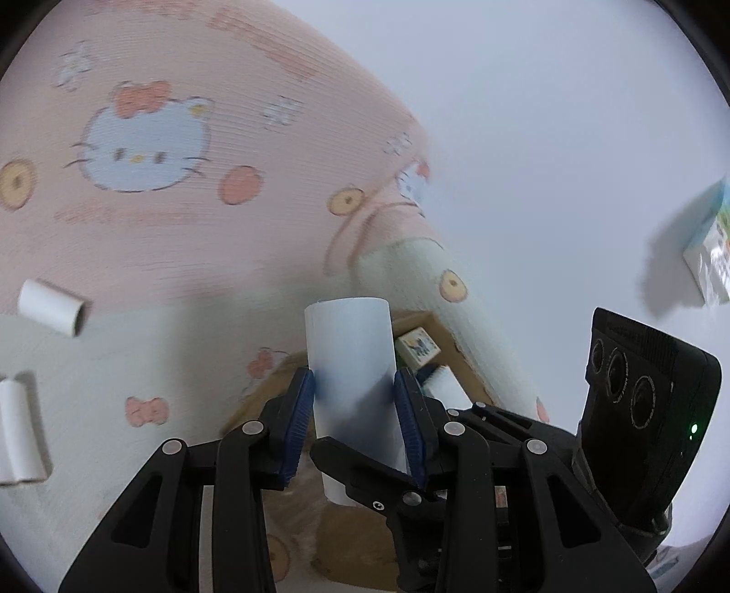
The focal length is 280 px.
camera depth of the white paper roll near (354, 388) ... 113 mm.
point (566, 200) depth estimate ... 443 mm.
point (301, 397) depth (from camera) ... 100 mm.
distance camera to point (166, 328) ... 323 mm.
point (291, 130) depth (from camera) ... 355 mm.
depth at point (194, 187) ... 320 mm.
